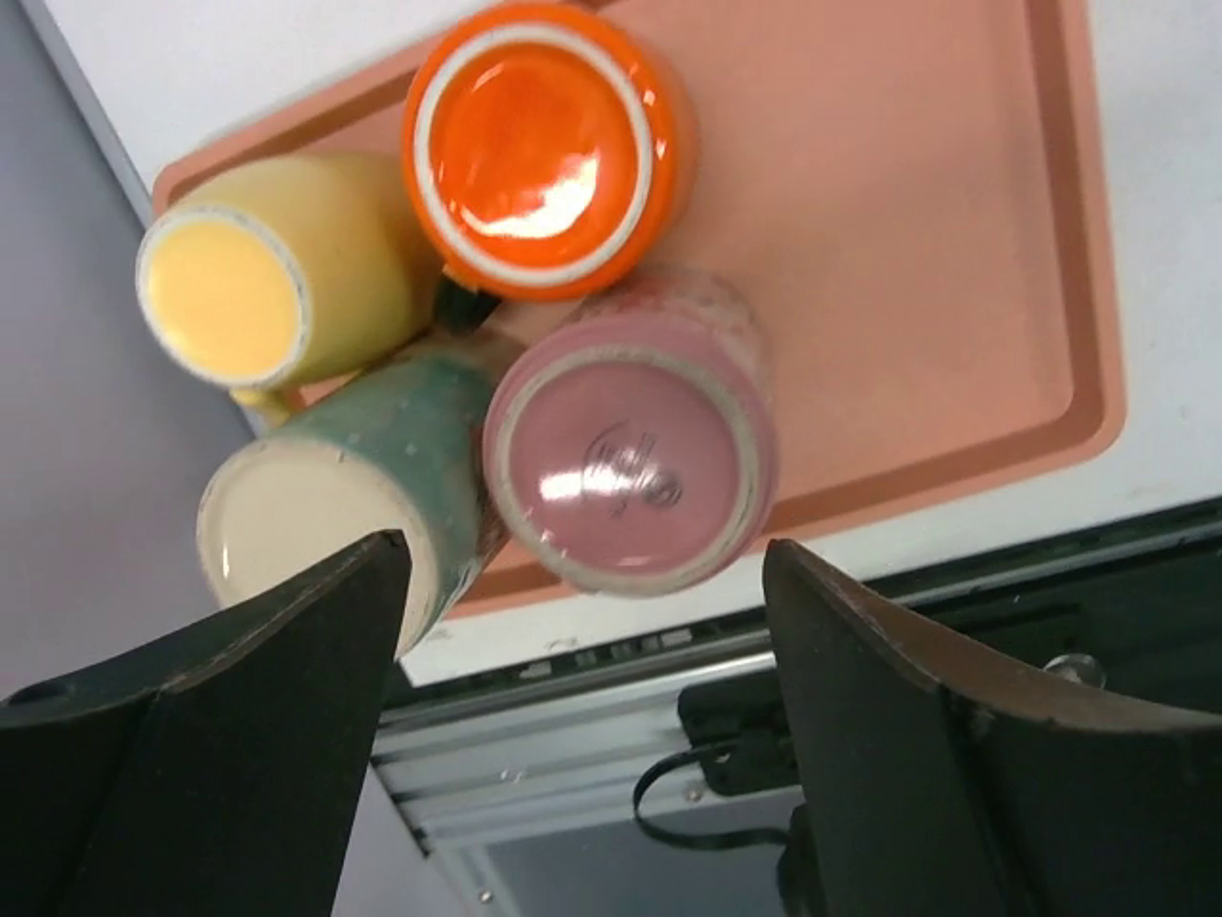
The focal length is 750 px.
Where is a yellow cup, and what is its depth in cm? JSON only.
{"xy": [291, 272], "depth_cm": 21.8}
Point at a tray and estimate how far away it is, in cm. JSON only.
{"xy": [902, 201], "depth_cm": 28.4}
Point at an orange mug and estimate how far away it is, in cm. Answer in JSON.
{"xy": [548, 132], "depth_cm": 21.1}
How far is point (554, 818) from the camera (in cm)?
44.0
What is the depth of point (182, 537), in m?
0.368
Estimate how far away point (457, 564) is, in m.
0.221
